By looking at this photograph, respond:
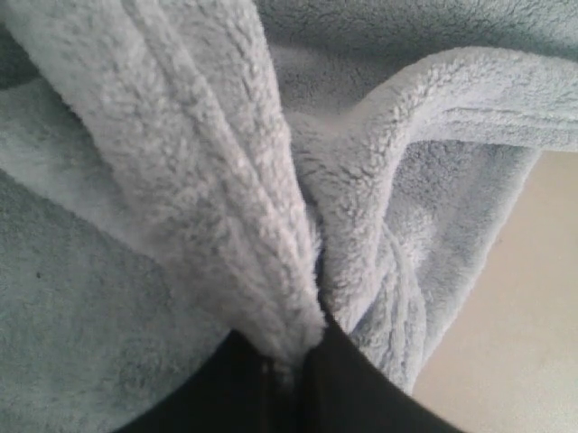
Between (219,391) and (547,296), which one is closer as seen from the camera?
(219,391)

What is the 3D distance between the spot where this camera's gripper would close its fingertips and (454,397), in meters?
0.14

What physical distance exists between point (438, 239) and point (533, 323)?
0.257 feet

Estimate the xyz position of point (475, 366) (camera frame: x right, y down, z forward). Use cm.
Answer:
(8.9, 8.0, 21.3)

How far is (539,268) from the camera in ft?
0.70

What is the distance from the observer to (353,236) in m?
0.11

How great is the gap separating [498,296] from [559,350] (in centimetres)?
4.4

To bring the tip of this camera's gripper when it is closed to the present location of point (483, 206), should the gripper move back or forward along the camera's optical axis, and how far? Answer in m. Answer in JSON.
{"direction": "forward", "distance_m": 0.063}

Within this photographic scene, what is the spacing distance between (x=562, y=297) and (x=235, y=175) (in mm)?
201

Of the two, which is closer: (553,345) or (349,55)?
(349,55)

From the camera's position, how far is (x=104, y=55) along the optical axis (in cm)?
7.9

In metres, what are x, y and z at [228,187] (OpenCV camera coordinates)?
(-0.011, -0.002, 0.086)

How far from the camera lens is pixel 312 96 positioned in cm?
16.4

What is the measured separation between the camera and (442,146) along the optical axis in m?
0.18

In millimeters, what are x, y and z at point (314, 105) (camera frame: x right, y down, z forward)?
(10, -34, 164)

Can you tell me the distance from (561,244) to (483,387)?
0.08 metres

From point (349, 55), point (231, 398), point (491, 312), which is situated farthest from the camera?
point (491, 312)

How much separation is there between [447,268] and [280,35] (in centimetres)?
11.2

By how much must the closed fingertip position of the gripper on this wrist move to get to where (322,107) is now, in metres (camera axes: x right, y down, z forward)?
(0.013, -0.065, 0.044)

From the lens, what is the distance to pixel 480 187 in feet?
0.60

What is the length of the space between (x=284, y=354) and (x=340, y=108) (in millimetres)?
101

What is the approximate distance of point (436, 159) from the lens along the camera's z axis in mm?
177

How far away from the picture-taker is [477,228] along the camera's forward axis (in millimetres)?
182

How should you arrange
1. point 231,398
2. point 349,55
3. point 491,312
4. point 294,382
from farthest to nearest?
point 491,312 > point 349,55 > point 294,382 > point 231,398

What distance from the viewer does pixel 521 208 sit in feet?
0.69

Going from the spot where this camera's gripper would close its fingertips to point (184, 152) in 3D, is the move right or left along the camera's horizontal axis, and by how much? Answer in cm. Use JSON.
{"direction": "left", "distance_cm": 1.9}

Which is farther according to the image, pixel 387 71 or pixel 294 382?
pixel 387 71
